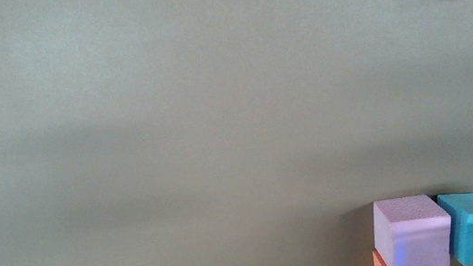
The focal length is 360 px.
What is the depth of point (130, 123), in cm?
42.0
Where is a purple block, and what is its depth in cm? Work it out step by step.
Location: (411, 225)
Opposite edges: (375, 238), (449, 230)
Size in pixels = √((449 - 375)² + (238 - 230)²) = 74 px
True size ≈ 7.9 cm
Distance from the camera = focal length × true size / size in pixels = 360 × 7.9 / 74 = 38.4 cm
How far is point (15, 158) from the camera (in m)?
0.446
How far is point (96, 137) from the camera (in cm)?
42.8
